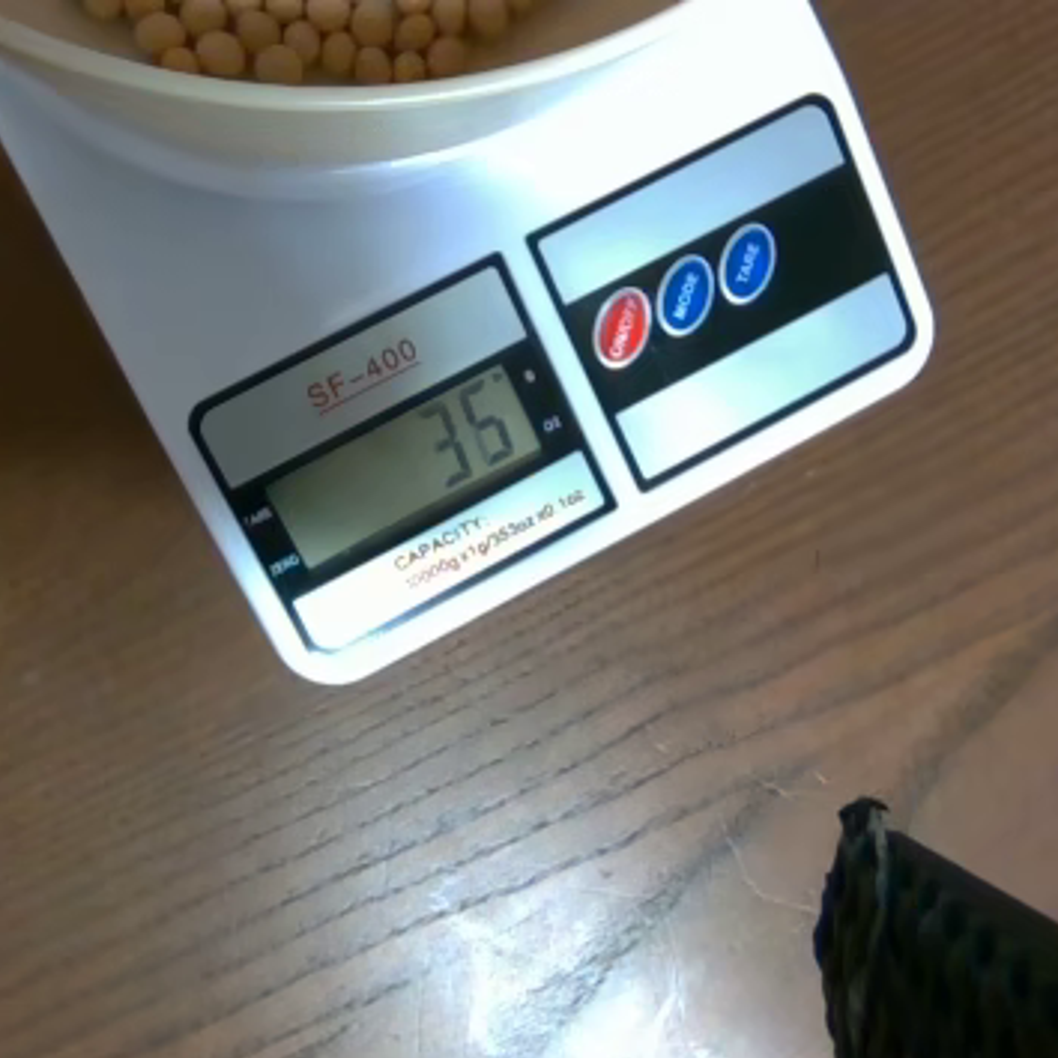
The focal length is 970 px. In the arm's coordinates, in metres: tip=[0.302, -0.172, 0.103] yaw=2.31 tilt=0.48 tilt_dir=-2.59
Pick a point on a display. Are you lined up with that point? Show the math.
Display: at (461, 437)
Going straight down, the gripper lands at: (341, 704)
Error right in the picture ≈ 0.022 m
Error up in the picture ≈ 0.056 m
Picture right, in the arm's axes = (cos(yaw), sin(yaw)) = (cos(2.31), sin(2.31)) = (-0.674, 0.739)
Picture up, in the arm's axes = (-sin(yaw), cos(yaw)) = (-0.739, -0.674)
Move = error right * picture right + error up * picture up = 0.022 * (-0.674, 0.739) + 0.056 * (-0.739, -0.674) = (-0.056, -0.021) m
Goal = tip + move = (0.302, -0.172) + (-0.056, -0.021) = (0.246, -0.193) m
Distance to move = sqrt((-0.056)^2 + (-0.021)^2) = 0.060 m
Lined up (within 0.02 m)? 0.060 >= 0.02, so no
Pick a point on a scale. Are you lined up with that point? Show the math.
Scale: at (467, 357)
Going straight down, the gripper lands at: (341, 704)
Error right in the picture ≈ 0.023 m
Error up in the picture ≈ 0.071 m
Picture right, in the arm's axes = (cos(yaw), sin(yaw)) = (cos(2.31), sin(2.31)) = (-0.674, 0.739)
Picture up, in the arm's axes = (-sin(yaw), cos(yaw)) = (-0.739, -0.674)
Move = error right * picture right + error up * picture up = 0.023 * (-0.674, 0.739) + 0.071 * (-0.739, -0.674) = (-0.068, -0.031) m
Goal = tip + move = (0.302, -0.172) + (-0.068, -0.031) = (0.234, -0.203) m
Distance to move = sqrt((-0.068)^2 + (-0.031)^2) = 0.075 m
Lined up (within 0.02 m)? 0.075 >= 0.02, so no
